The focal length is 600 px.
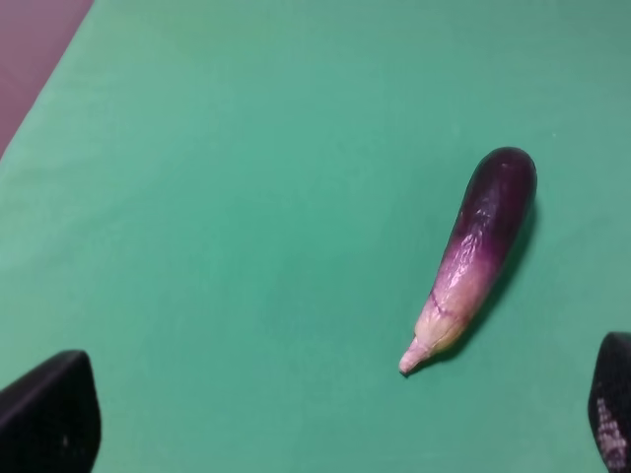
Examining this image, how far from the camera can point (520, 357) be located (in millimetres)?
361

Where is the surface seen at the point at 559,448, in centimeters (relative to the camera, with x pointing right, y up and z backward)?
(4.2, -3.7, -10.7)

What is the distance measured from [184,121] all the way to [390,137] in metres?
0.152

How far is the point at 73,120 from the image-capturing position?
0.432 metres

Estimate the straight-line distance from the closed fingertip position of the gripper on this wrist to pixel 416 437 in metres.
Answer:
0.229

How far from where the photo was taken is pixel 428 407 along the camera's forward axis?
342mm

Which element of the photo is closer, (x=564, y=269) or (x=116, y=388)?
(x=116, y=388)

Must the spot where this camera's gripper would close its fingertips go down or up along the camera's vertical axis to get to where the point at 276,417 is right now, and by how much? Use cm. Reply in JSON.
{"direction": "down", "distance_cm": 6.8}

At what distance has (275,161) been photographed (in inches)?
16.72

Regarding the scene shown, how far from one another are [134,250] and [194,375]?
0.093 metres

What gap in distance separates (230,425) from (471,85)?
12.41 inches

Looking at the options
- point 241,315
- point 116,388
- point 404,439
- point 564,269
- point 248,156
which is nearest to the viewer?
point 116,388

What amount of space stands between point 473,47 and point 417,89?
70 mm

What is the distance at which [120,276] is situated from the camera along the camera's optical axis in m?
0.372

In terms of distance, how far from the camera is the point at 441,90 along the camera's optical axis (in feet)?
1.541

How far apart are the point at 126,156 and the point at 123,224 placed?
5.6cm

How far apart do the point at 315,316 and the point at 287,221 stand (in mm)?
71

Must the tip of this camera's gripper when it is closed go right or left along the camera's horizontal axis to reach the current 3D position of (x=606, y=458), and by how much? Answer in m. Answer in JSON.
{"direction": "right", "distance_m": 0.039}

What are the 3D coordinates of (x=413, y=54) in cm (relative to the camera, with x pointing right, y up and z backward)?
(7.6, 15.1, -48.8)

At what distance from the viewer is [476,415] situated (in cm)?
34.1

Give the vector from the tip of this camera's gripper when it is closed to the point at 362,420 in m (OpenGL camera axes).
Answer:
(0.020, -0.071, -0.212)

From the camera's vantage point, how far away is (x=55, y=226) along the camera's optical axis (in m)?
0.387

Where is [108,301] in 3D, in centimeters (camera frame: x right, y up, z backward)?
(-12.8, -3.7, -36.3)

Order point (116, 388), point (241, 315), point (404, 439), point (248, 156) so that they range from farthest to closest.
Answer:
point (248, 156)
point (241, 315)
point (404, 439)
point (116, 388)

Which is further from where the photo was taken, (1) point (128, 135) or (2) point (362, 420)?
(1) point (128, 135)

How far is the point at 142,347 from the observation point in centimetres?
34.8

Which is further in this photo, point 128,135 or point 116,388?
point 128,135
